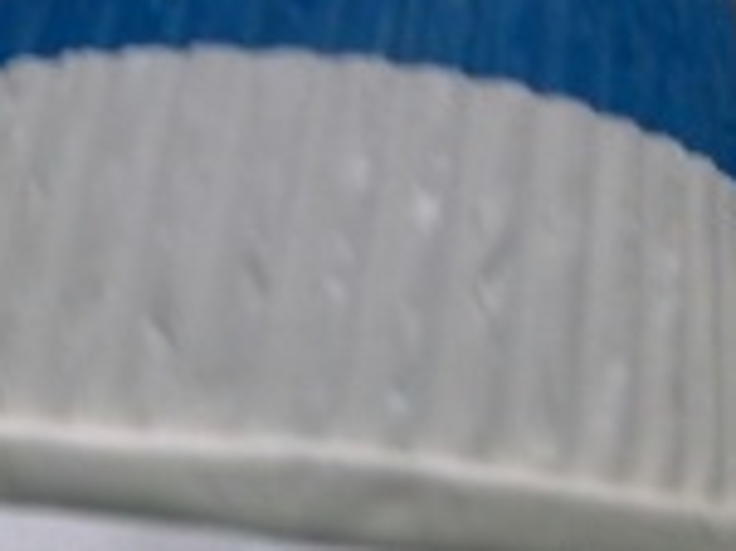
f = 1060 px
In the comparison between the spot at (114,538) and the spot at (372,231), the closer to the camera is the spot at (372,231).
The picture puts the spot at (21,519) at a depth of 295 mm.
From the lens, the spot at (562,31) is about 68 mm away.
